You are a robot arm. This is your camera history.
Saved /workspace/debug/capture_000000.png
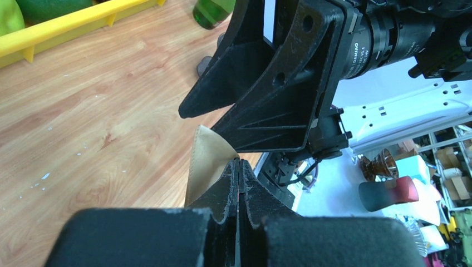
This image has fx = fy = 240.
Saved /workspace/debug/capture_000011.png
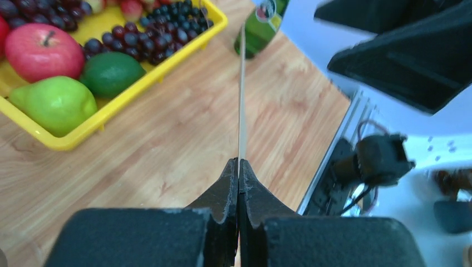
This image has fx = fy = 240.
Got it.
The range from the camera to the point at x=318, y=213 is 46 cm.
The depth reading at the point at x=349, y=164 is 47 cm.
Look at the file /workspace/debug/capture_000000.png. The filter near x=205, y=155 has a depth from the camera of 14 cm.
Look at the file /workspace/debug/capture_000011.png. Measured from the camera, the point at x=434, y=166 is 39 cm away.
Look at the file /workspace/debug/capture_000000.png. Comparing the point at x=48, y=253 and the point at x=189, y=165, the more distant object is the point at x=189, y=165.
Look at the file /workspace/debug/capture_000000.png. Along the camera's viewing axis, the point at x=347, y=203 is 65 cm out.
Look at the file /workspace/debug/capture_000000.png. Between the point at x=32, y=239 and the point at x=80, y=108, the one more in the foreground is the point at x=32, y=239.
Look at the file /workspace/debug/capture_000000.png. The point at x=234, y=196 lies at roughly 9 cm from the camera.
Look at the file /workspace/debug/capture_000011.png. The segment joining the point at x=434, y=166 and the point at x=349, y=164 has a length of 13 cm.
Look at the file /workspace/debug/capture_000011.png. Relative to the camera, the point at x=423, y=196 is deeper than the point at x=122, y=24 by 21 cm.
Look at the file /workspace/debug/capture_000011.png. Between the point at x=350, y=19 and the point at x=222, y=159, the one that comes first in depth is the point at x=350, y=19.
